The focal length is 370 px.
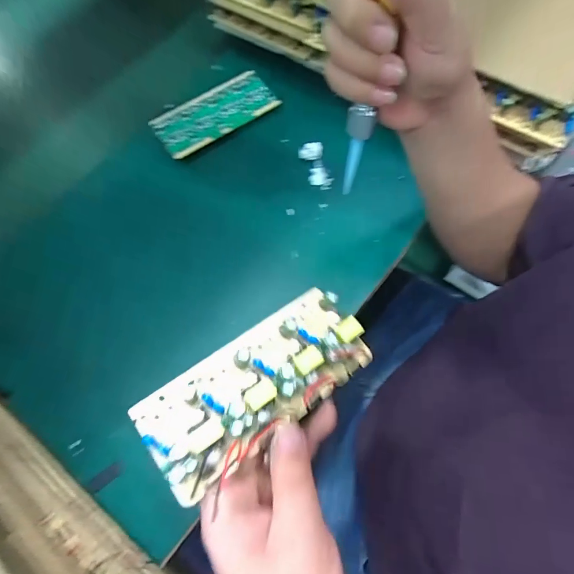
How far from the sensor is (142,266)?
0.400 metres

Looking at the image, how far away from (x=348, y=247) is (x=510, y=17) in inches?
17.01

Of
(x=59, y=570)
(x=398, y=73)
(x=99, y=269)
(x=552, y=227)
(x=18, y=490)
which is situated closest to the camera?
(x=398, y=73)

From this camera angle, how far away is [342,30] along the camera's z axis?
21.0cm

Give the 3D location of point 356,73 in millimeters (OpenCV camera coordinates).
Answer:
(41, -128, 222)

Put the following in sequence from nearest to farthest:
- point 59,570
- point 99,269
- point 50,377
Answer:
point 59,570 < point 50,377 < point 99,269

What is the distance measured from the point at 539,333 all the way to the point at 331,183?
0.832 feet

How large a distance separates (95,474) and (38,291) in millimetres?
191

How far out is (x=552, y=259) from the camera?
0.290 m

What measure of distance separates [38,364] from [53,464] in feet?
0.329

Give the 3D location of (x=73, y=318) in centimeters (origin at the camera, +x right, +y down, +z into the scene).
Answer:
(-22.1, 3.3, 38.2)

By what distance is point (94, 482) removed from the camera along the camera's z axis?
12.31 inches

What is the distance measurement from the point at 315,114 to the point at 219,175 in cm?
13.9

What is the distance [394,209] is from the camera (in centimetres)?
41.0

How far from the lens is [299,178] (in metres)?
0.424

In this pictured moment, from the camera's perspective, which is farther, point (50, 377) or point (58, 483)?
point (50, 377)

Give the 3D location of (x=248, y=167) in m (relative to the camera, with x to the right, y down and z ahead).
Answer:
(-0.044, -0.136, 0.422)

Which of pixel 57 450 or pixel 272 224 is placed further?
pixel 272 224

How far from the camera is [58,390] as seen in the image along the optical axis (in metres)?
0.352

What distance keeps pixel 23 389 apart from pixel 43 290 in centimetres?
9.9

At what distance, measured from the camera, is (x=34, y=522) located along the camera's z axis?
0.851ft

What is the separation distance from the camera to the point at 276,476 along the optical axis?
19.5cm
